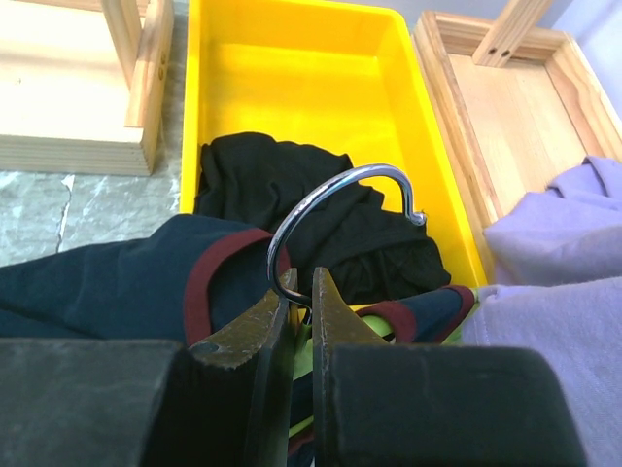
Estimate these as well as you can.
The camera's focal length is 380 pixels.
Which lies at a shorter distance from the camera: the spot at (2, 294) or the spot at (603, 112)?
spot at (2, 294)
the depth at the spot at (362, 46)? Give it in centimeters.
48.5
In this picture, how far from the camera is the spot at (389, 226)? Give it in centimeters.
34.1
Need depth of the spot at (32, 81) from the camera. Give it in centimeters.
37.9
If I drew a straight line from the spot at (589, 183) to the spot at (603, 112), how long would it be? Give it in centimeters.
12.7
